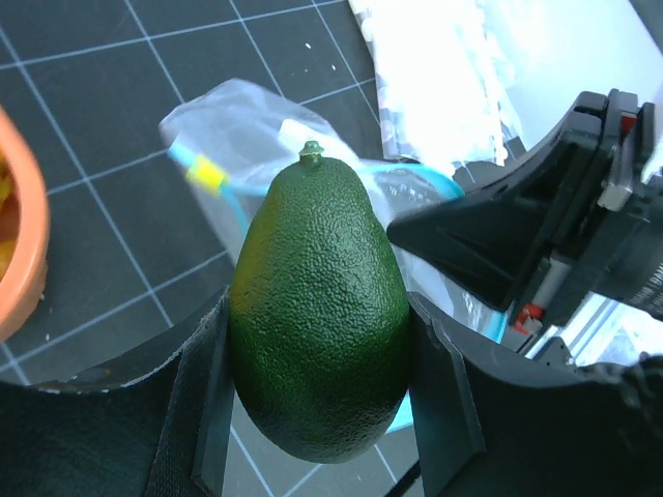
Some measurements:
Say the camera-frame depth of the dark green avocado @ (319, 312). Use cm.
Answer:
11.1
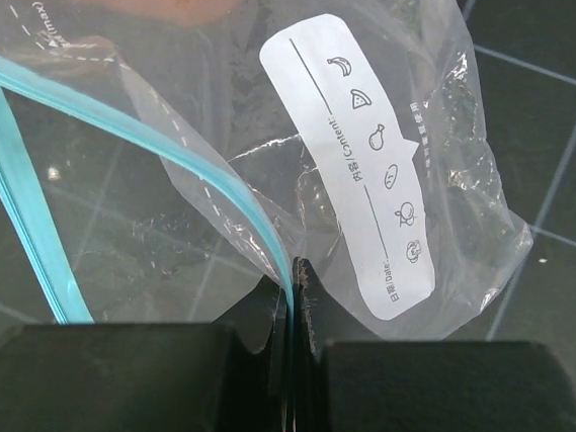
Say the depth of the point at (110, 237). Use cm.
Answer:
33.2
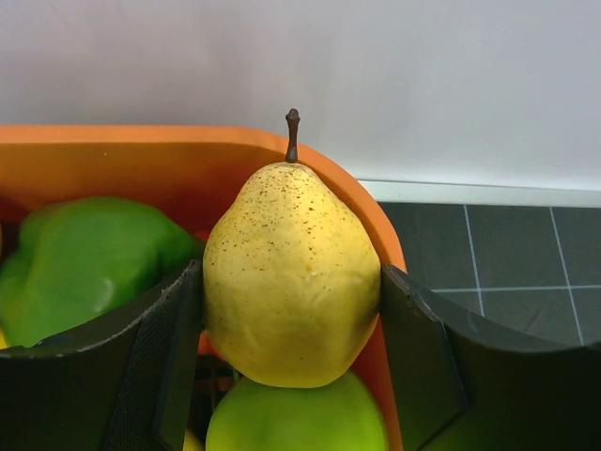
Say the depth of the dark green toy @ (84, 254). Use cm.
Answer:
12.6
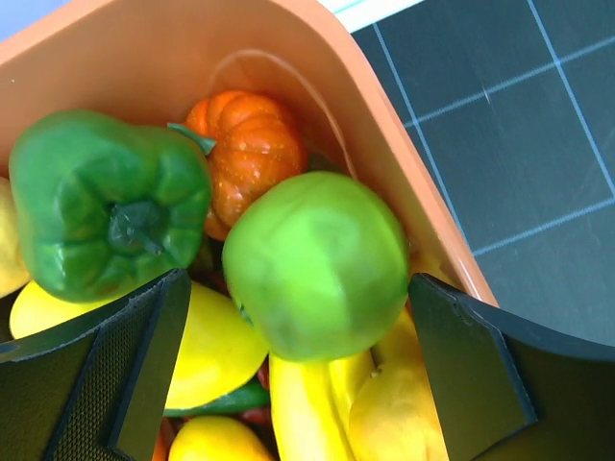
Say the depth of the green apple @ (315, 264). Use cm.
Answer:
13.3
